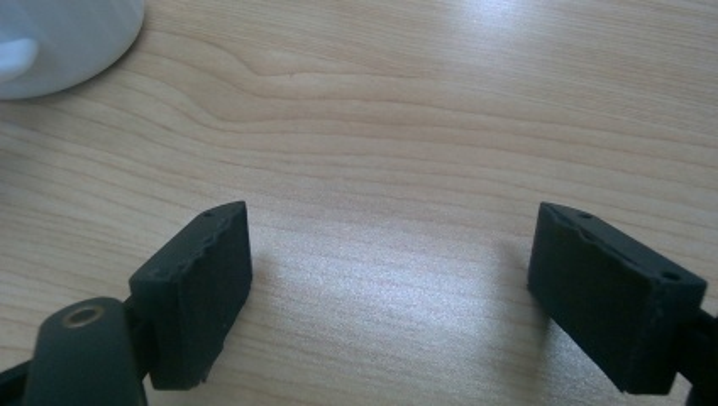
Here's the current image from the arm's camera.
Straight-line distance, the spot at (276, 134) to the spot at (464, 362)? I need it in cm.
Roughly 9 centimetres
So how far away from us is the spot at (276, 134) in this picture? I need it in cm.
Roughly 13 centimetres
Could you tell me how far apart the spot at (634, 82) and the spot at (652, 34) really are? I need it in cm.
Roughly 3 centimetres
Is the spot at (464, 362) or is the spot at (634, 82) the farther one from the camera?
The spot at (634, 82)
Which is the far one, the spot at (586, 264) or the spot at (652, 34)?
The spot at (652, 34)
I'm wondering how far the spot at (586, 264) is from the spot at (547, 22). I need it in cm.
Roughly 13 centimetres
